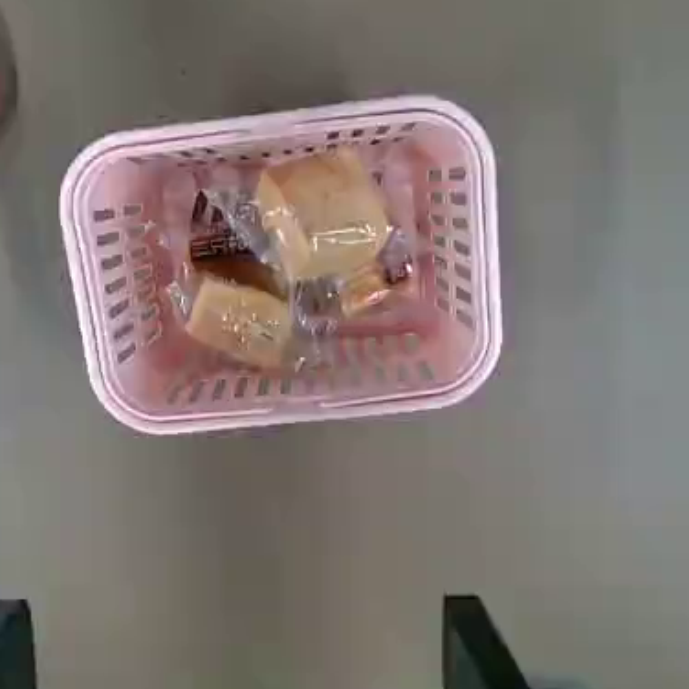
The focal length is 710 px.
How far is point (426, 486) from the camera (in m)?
0.646
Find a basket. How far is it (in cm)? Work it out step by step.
Pixel: (281, 409)
Opposite edges: (74, 291), (497, 244)
Apparent span = sqrt((497 - 74)^2 + (291 - 244)^2) = 426 px
True span: about 27.5 cm
Depth = focal length * true span / apparent span = 710 * 27.5 / 426 = 45.8 cm
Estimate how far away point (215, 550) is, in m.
0.674
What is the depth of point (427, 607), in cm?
67.5
